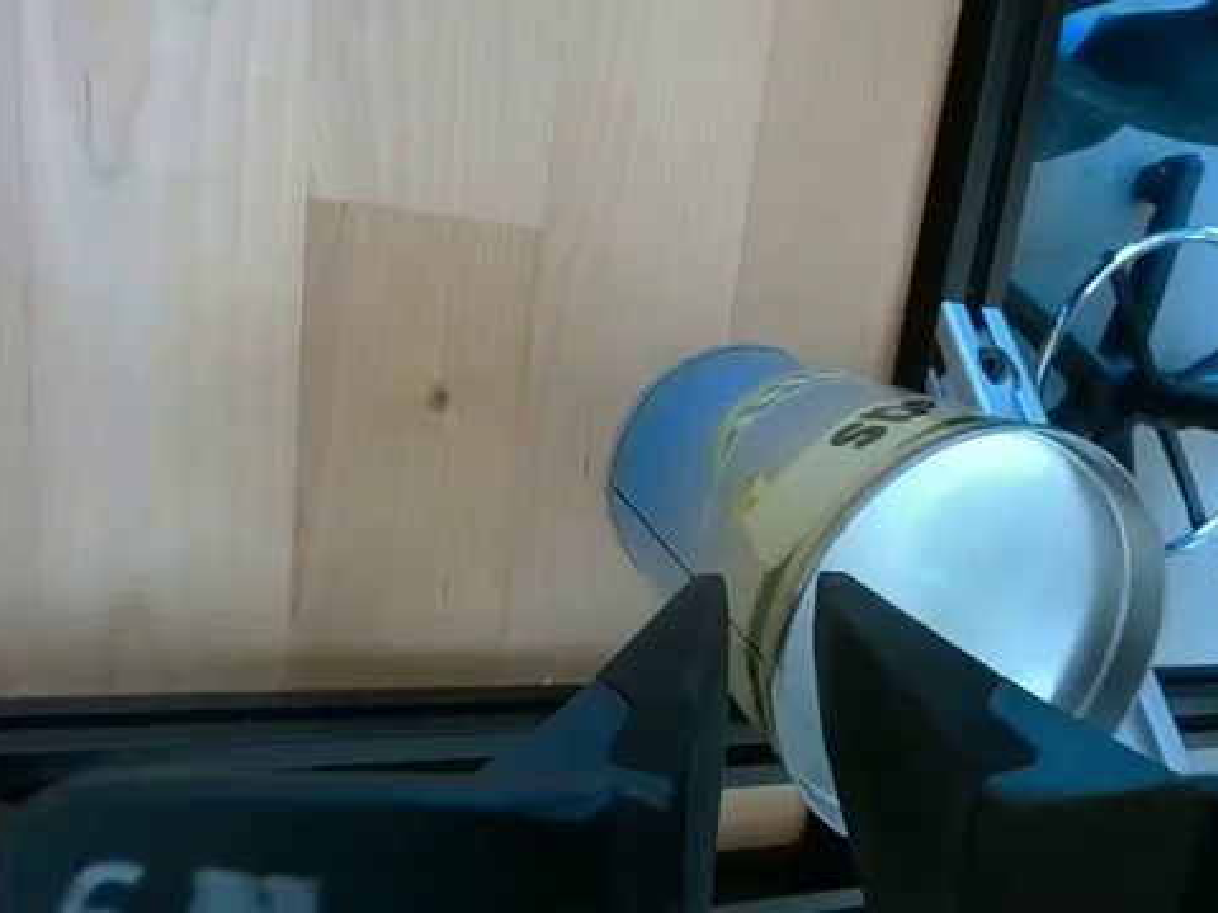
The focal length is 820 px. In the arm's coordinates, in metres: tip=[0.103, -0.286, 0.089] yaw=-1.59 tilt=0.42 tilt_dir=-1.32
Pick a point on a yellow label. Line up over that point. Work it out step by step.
Yellow label: at (808, 493)
Spot straight below the gripper: (738, 590)
Error right in the picture ≈ 0.013 m
Error up in the picture ≈ 0.012 m
Picture right, in the arm's axes = (cos(yaw), sin(yaw)) = (cos(-1.59), sin(-1.59)) = (-0.019, -1.000)
Picture up, in the arm's axes = (-sin(yaw), cos(yaw)) = (1.000, -0.019)
Move = error right × picture right + error up × picture up = 0.013 × (-0.019, -1.000) + 0.012 × (1.000, -0.019) = (0.012, -0.013) m
Target = tip + move = (0.103, -0.286) + (0.012, -0.013) = (0.115, -0.299) m
Length of the move = √(0.012² + (-0.013)²) = 0.018 m
Lined up before the move (within 0.02 m)? 0.018 < 0.02, so yes
